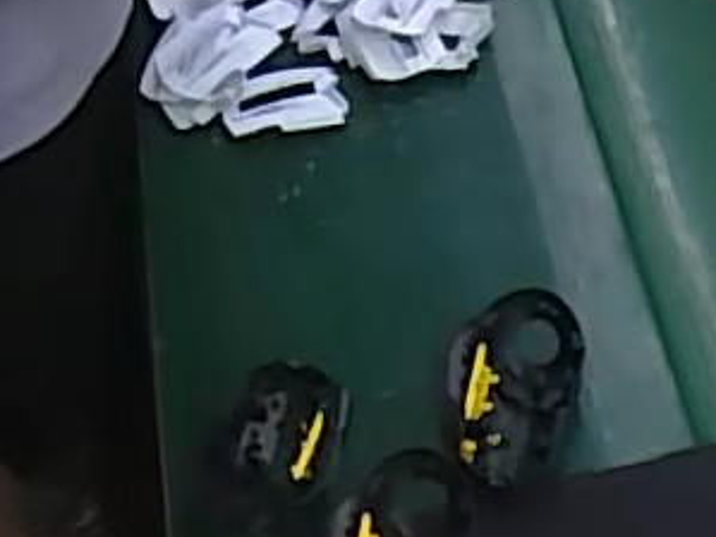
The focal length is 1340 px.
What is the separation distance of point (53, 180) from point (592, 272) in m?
0.355

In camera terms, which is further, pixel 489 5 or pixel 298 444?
pixel 489 5

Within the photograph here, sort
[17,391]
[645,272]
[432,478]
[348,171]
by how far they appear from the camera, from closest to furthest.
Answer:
[432,478], [645,272], [348,171], [17,391]

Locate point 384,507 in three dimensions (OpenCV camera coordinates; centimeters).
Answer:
(1.4, 12.8, 71.4)

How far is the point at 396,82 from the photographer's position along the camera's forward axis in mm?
949

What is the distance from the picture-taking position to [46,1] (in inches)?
35.20

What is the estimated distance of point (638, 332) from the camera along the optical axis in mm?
789

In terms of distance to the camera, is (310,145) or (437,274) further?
(310,145)

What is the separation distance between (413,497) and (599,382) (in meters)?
0.132

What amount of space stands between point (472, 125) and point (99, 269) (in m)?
0.272

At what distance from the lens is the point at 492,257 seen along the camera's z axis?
841mm

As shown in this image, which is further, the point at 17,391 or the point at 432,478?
the point at 17,391

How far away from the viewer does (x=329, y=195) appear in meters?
0.902

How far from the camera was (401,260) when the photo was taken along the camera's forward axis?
0.853m

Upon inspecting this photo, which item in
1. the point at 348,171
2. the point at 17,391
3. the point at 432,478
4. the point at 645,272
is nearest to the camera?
the point at 432,478

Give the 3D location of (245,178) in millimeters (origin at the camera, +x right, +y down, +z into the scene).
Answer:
(-74, -59, 922)

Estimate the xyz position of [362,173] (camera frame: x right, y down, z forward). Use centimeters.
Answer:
(0.5, -6.3, 91.2)

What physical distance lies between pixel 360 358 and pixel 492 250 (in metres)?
0.111

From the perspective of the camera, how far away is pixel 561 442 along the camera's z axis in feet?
2.415

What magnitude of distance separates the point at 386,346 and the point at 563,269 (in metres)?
0.121

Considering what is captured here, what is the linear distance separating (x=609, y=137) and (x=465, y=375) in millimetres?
232

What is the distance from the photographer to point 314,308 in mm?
837

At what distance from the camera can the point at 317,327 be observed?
2.723 ft
